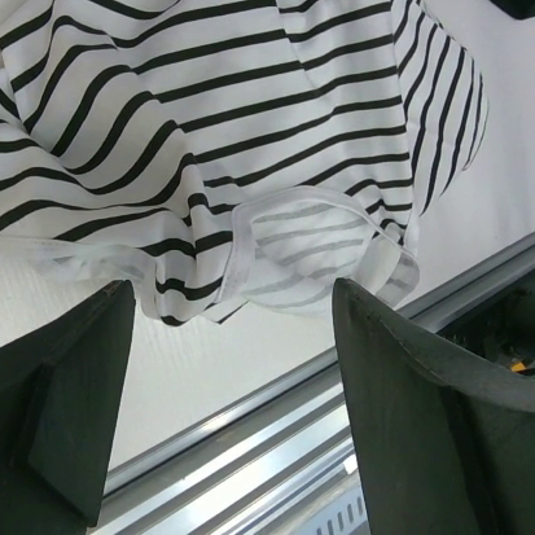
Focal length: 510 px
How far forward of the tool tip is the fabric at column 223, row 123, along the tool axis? 13.9 centimeters more.
